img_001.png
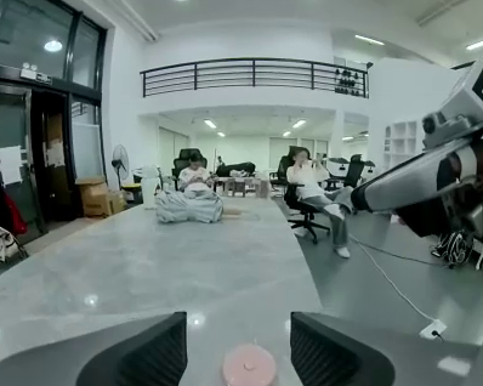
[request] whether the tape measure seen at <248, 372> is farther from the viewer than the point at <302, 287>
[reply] Nope.
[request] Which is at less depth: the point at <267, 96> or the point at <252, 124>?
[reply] The point at <267, 96>.
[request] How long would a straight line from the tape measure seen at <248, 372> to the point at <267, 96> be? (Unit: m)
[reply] 4.86m.
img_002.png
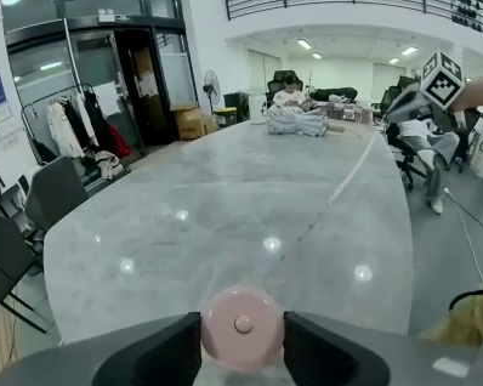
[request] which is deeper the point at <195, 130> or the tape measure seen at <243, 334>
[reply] The point at <195, 130>.
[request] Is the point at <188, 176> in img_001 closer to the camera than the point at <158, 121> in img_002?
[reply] Yep.
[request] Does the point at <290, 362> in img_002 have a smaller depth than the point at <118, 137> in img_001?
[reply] Yep.
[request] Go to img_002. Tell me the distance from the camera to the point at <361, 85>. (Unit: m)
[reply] 4.71m.
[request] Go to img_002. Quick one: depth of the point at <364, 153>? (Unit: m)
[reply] 0.46m.
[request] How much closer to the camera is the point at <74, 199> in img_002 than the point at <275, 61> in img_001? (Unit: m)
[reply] 3.28m.
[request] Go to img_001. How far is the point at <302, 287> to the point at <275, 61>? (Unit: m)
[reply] 5.29m.
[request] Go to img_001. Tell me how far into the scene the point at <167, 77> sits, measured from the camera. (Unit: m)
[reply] 4.36m.
